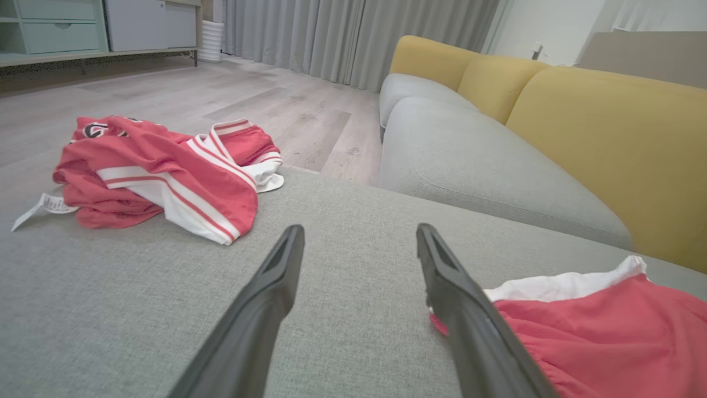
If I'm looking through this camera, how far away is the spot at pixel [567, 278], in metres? 0.262 metres
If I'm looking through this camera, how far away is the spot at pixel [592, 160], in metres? 0.860 metres
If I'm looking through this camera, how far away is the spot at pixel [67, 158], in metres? 0.241 metres
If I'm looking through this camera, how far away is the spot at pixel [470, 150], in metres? 0.752 metres
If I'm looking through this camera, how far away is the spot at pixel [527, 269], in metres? 0.304 metres
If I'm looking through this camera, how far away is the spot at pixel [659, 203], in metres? 0.623 metres
